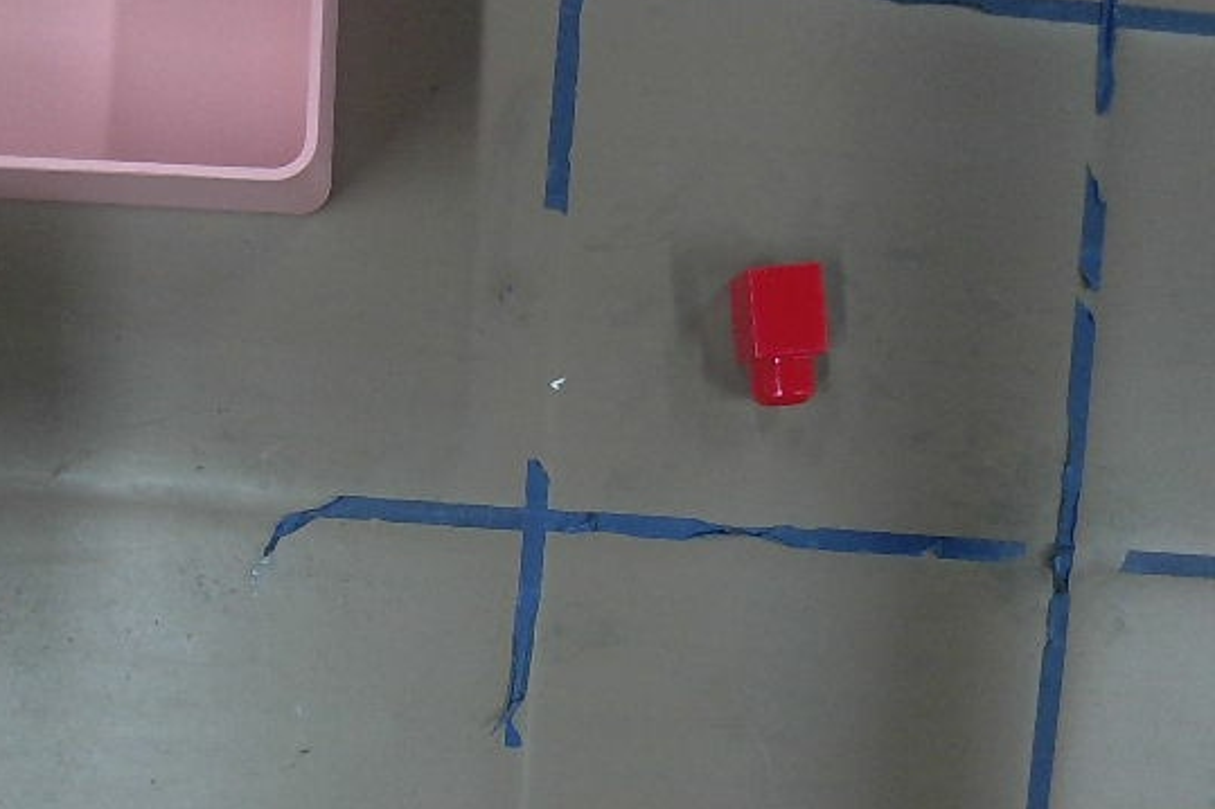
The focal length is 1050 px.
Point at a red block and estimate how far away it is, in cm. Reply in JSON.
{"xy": [781, 323], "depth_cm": 42.7}
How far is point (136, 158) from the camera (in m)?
0.444
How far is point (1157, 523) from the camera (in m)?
0.470
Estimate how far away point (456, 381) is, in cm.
45.6
